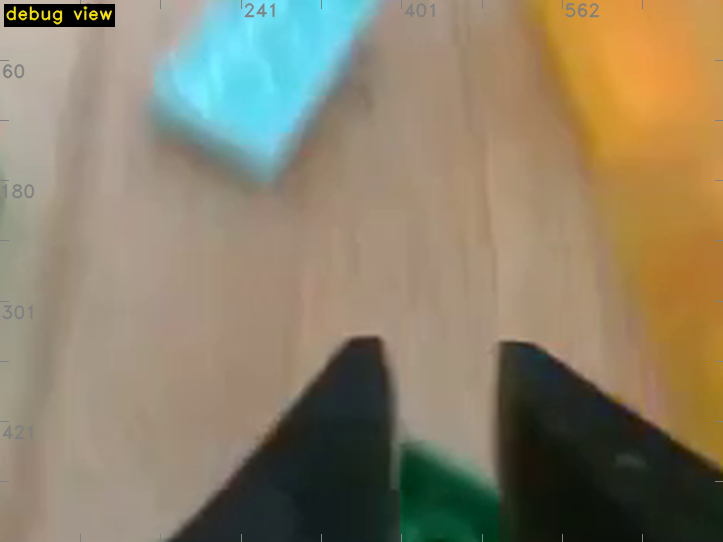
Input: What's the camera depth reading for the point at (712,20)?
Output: 200 mm
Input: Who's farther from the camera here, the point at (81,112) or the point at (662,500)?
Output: the point at (81,112)
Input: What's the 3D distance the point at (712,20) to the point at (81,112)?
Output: 135 mm
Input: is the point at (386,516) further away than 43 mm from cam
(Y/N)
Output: Y
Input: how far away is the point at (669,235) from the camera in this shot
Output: 221 mm
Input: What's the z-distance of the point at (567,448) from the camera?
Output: 80 mm
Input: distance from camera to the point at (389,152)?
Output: 237 mm
